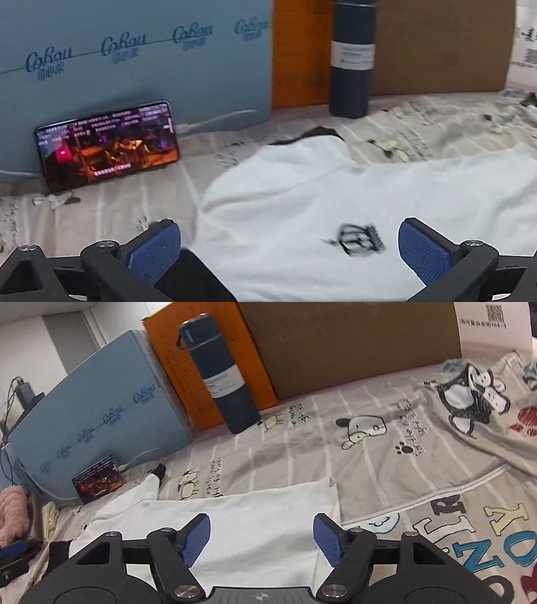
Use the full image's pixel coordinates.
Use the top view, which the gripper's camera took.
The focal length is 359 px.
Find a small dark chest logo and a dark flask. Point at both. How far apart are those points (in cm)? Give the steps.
Small dark chest logo: at (357, 239), depth ≈ 26.1 cm
Dark flask: at (353, 46), depth ≈ 49.8 cm
Offset in the image plane ≈ 21.0 cm
Depth offset = 49.8 − 26.1 = 23.7 cm
Total distance = √(offset in the image plane² + depth offset²) = √(21.0² + 23.7²) = 31.7 cm
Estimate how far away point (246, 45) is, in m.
0.453
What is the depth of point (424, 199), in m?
0.305
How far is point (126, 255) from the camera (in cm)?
9.1
